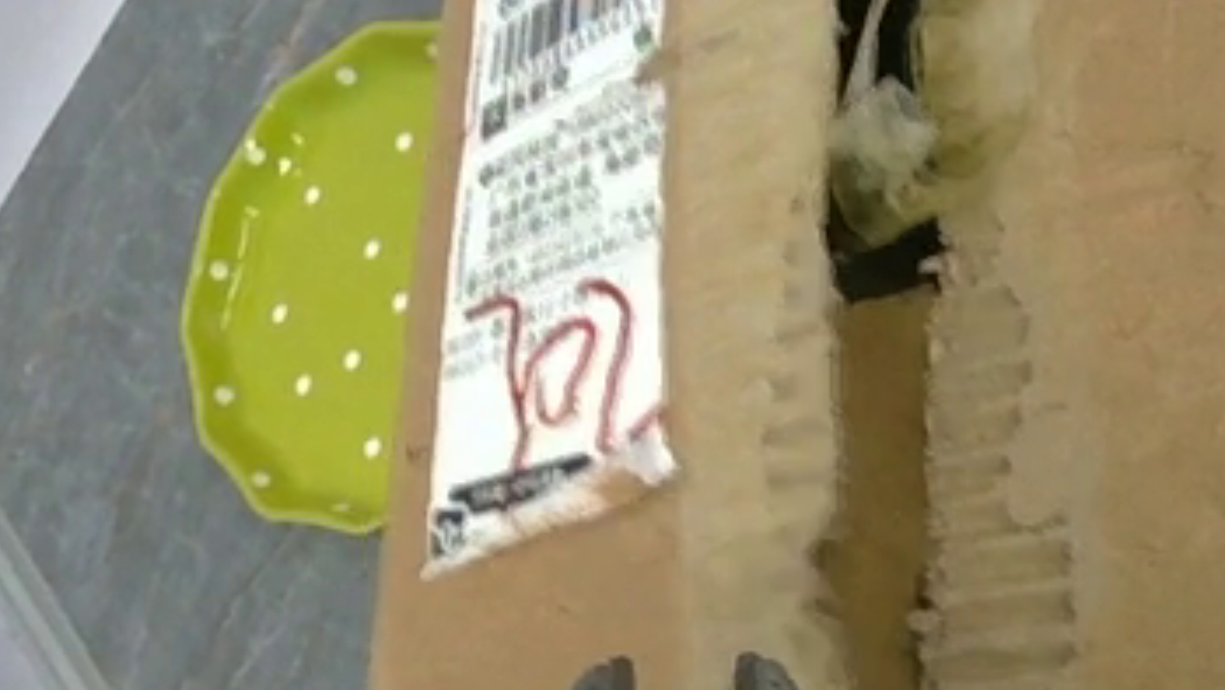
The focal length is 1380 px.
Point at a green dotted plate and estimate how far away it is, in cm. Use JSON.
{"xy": [299, 292], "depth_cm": 54.5}
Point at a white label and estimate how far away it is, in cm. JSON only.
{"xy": [554, 239], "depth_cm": 23.6}
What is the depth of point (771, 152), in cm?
21.8
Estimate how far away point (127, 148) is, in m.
0.631
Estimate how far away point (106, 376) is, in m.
0.614
